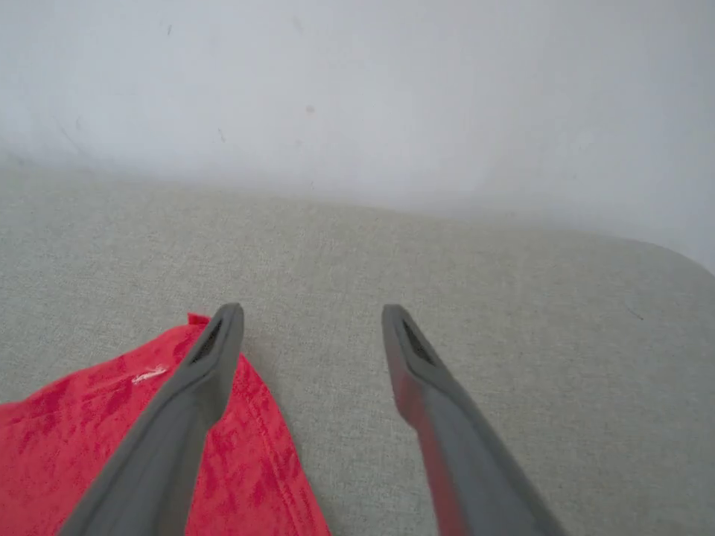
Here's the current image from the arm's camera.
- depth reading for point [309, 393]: 25.2 centimetres
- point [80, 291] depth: 28.9 centimetres
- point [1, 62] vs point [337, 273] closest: point [337, 273]
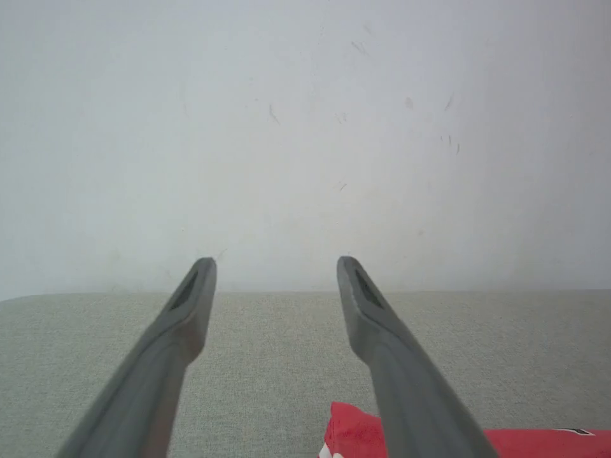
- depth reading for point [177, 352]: 7.0 centimetres
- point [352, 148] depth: 47.9 centimetres
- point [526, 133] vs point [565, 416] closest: point [565, 416]
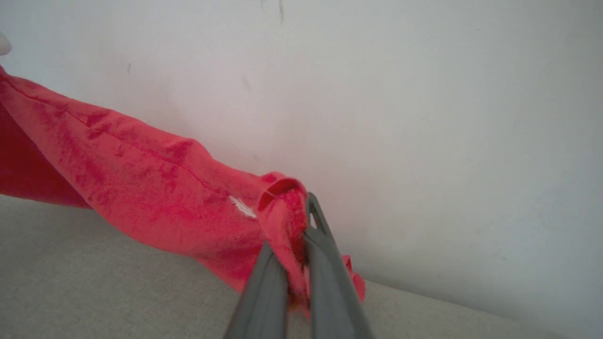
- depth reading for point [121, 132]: 16.3 centimetres
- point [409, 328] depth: 19.9 centimetres
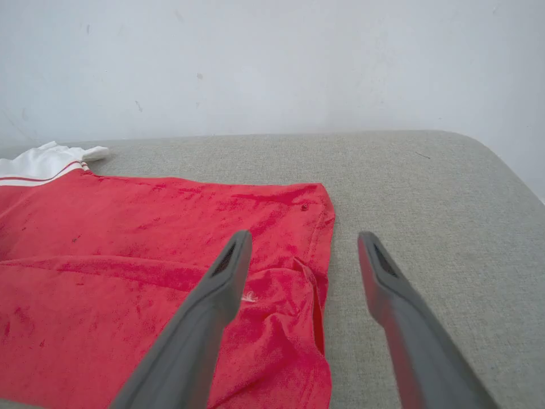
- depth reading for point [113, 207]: 29.3 centimetres
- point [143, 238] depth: 25.4 centimetres
